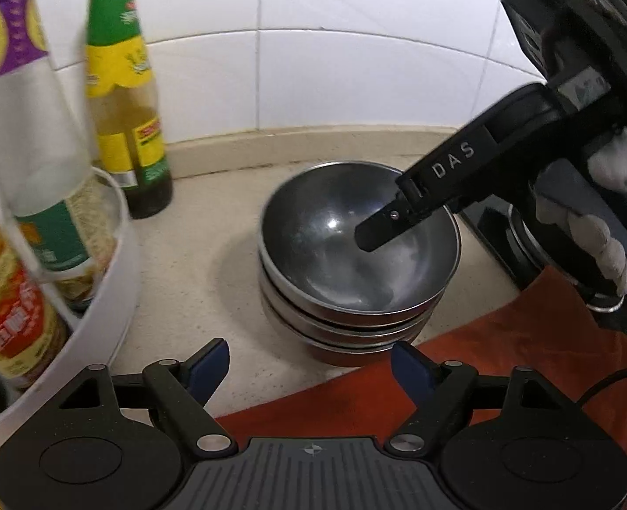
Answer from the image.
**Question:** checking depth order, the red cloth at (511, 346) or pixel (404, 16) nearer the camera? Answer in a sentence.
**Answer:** Between the red cloth at (511, 346) and pixel (404, 16), the one that comes first in depth is the red cloth at (511, 346).

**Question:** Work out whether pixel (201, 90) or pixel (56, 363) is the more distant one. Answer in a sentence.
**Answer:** Between pixel (201, 90) and pixel (56, 363), the one lying at greater depth is pixel (201, 90).

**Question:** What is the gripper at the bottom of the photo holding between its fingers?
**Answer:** Nothing, its fingers are open.

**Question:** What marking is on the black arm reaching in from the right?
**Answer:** It has the letters "DAS" printed on it in a light colour.

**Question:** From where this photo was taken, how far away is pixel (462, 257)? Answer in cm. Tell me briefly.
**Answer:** Pixel (462, 257) has a depth from the camera of 29.9 centimetres.

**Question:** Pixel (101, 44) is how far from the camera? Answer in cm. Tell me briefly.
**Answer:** Pixel (101, 44) has a depth from the camera of 17.5 centimetres.

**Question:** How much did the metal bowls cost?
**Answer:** I can't tell what the bowls cost from this photo.

